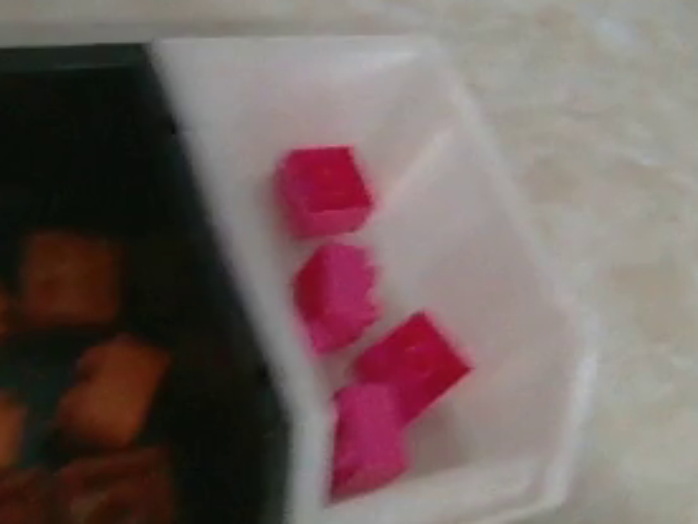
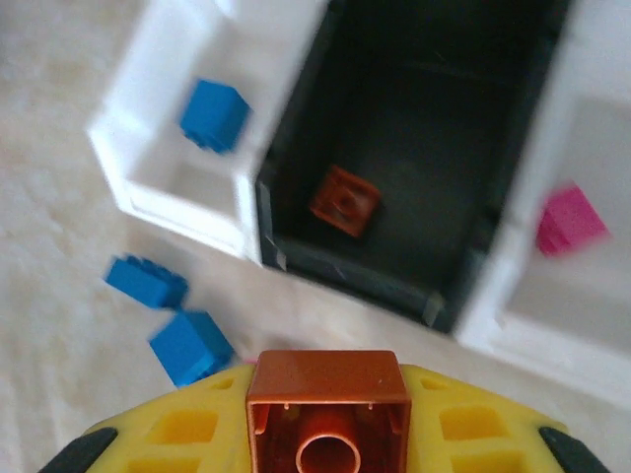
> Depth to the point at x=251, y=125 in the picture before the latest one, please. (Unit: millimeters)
Approximately 382mm.
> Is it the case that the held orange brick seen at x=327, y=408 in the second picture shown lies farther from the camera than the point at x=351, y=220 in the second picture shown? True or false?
False.
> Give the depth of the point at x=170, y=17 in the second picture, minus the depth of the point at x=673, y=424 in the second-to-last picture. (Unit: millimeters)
-201mm.
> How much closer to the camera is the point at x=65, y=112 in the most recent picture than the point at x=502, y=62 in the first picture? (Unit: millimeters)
179mm.
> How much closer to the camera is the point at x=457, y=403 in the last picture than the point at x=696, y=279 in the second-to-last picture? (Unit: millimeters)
443mm.
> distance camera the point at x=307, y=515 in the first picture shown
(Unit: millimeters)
Approximately 296mm.
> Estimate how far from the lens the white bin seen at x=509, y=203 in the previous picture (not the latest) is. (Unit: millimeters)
Approximately 365mm.
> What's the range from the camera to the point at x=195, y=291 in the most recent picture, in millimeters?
Approximately 285mm.
